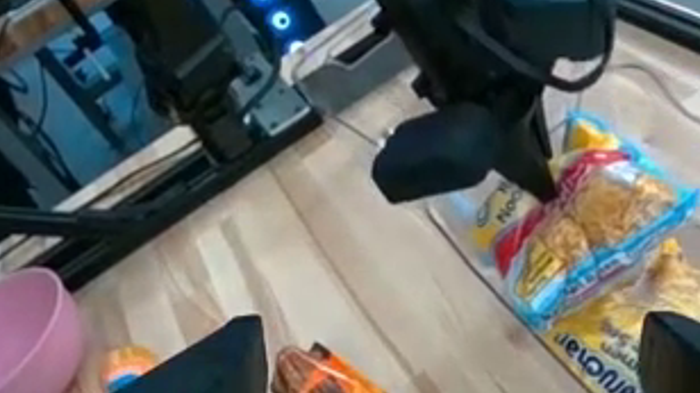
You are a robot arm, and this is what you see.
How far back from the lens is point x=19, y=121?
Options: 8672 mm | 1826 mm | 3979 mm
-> 1826 mm
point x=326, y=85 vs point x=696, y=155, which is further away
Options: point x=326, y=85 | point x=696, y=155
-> point x=326, y=85
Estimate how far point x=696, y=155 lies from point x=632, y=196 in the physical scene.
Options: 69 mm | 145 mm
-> 145 mm
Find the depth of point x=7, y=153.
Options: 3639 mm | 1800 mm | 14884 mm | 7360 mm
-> 1800 mm
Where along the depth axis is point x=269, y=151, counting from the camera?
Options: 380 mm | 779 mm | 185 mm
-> 779 mm
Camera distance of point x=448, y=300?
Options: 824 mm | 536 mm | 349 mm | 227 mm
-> 536 mm
